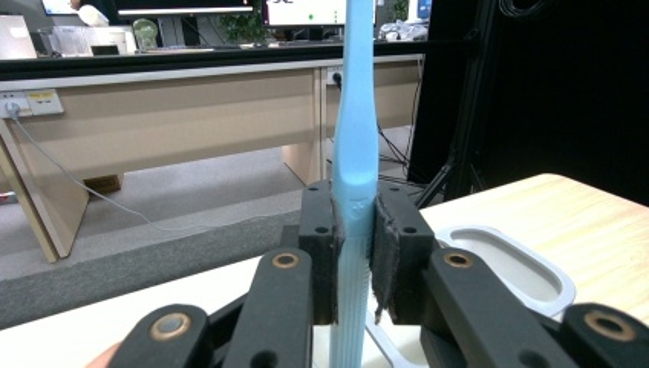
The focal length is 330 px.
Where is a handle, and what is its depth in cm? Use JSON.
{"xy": [355, 177], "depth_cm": 9.0}
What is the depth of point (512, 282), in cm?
19.6
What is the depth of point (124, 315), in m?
0.302
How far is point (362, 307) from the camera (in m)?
0.100
